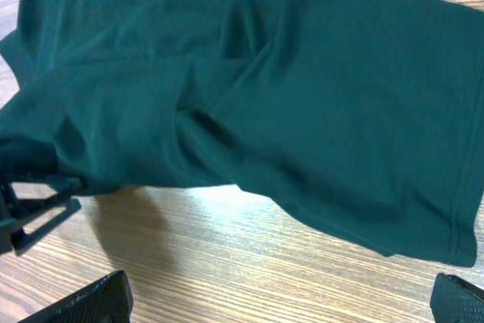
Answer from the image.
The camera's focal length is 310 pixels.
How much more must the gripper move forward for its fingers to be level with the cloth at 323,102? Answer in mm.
approximately 205 millimetres
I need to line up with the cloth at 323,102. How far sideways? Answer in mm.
right 29 millimetres
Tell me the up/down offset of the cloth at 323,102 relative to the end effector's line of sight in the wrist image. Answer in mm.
up 14 millimetres
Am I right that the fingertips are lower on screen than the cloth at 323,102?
yes
